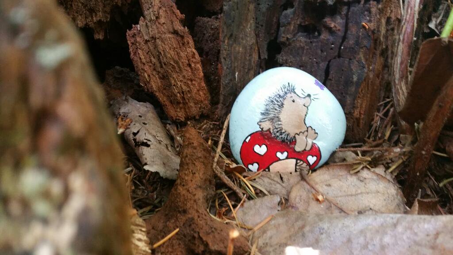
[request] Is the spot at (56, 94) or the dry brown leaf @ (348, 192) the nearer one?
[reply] the spot at (56, 94)
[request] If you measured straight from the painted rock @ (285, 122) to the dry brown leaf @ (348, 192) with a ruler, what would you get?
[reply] approx. 50mm
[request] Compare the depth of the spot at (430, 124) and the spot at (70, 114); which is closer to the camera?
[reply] the spot at (70, 114)
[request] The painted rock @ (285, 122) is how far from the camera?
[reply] approx. 277mm
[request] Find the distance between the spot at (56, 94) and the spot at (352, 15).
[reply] approx. 201mm
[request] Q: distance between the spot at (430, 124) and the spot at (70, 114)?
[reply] approx. 184mm
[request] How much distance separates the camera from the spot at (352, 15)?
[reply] approx. 286mm
